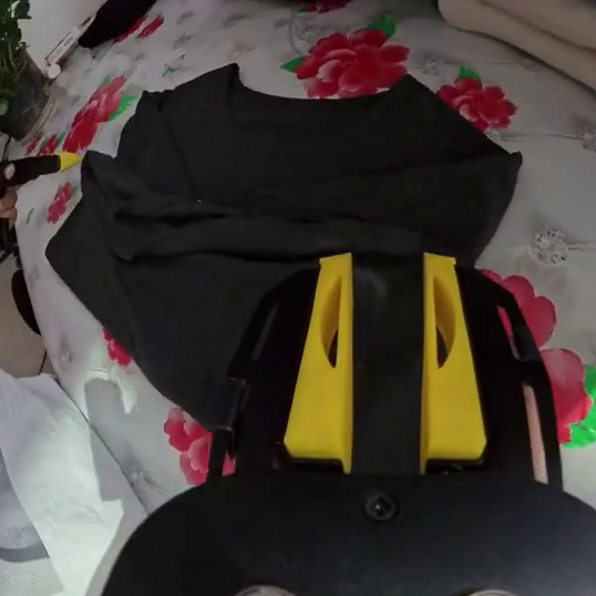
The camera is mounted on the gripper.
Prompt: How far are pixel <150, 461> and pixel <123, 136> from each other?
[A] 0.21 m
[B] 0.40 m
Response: B

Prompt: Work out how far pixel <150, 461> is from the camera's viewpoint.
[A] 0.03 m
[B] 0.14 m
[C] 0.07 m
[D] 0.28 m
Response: D

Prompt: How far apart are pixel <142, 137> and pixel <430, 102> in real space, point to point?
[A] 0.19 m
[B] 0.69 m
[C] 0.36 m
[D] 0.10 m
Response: C

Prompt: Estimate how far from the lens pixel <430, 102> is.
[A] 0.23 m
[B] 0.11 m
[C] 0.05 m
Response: A

